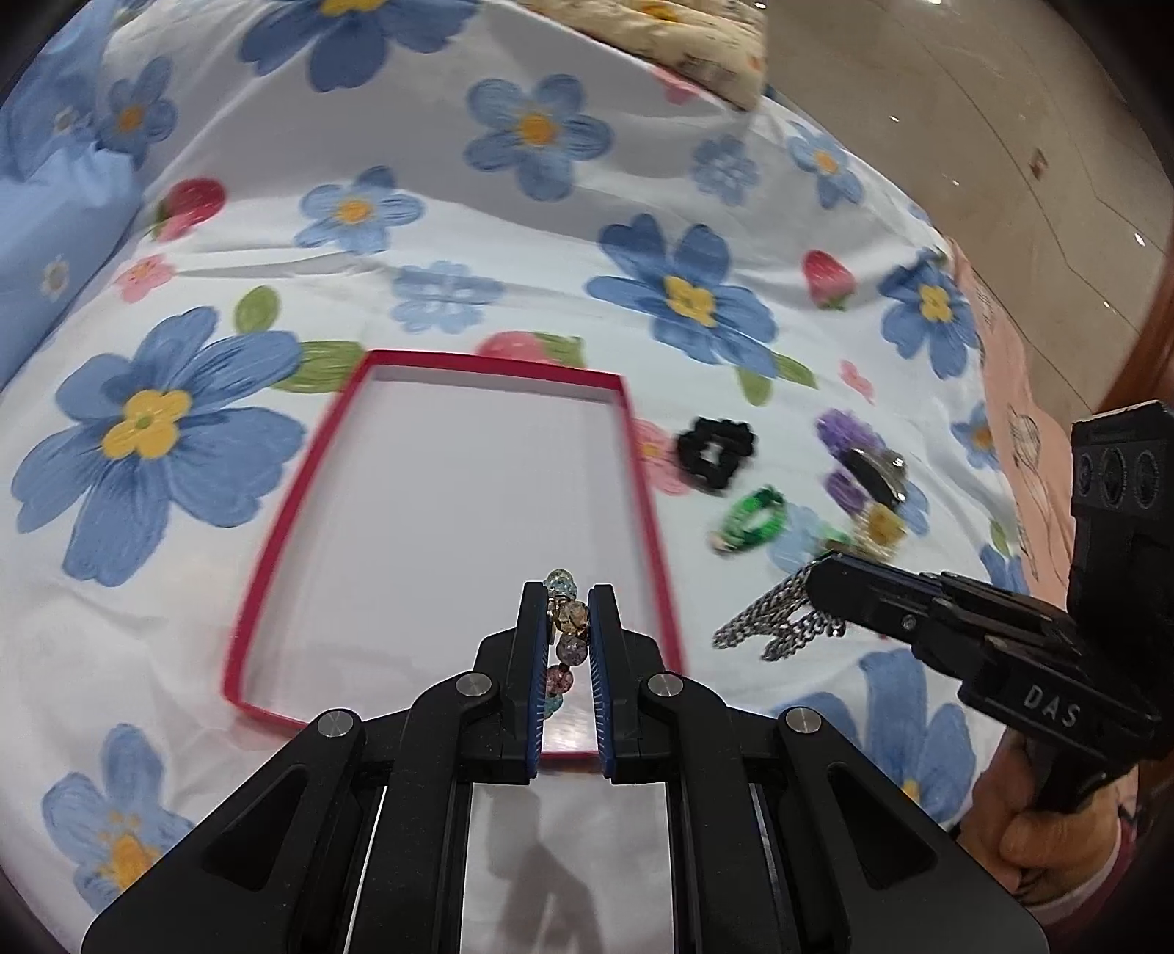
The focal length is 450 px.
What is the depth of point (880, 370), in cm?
61.8
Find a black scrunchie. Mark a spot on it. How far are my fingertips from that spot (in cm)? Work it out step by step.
Where the fingertips would meet: pixel (565, 601), depth ~ 13.1 cm
Black scrunchie: pixel (716, 452), depth ~ 35.6 cm
Ahead = object depth - fingertip depth = 35.6 - 13.1 = 22.5 cm
Right of the fingertips ~ 12.3 cm
Down from the fingertips ~ -6.0 cm
Straight-line distance = sqrt(ahead**2 + right**2 + down**2) = sqrt(22.5**2 + 12.3**2 + (-6.0)**2) = 26.3 cm
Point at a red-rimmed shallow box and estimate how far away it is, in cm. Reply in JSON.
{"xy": [637, 486], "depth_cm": 29.2}
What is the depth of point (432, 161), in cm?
40.7
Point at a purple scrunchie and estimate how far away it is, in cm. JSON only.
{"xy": [844, 434], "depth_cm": 43.9}
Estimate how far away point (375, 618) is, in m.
0.21
